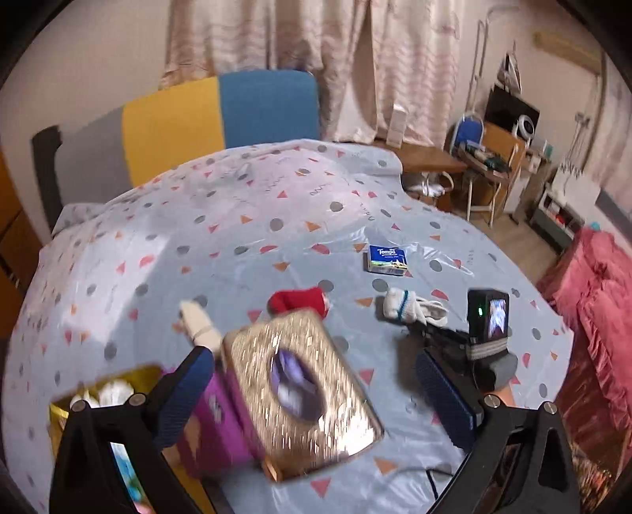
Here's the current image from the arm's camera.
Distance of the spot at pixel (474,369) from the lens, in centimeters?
22.5 centimeters
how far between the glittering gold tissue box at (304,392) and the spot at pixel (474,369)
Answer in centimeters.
19.9 centimeters
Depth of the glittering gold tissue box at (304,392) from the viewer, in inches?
8.4 inches
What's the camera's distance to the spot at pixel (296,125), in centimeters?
80.4 centimeters
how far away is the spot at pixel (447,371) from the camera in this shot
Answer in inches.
3.3 inches
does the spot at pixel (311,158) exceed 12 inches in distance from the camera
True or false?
true
